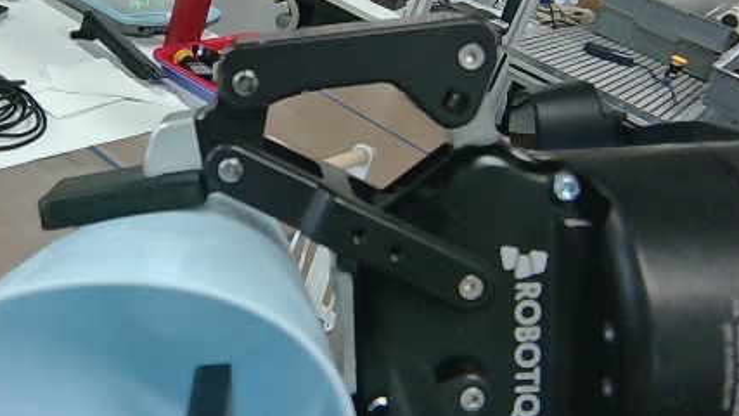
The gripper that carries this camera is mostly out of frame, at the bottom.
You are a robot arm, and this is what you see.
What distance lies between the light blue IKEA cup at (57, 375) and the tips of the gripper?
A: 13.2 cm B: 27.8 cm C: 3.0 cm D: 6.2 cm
D
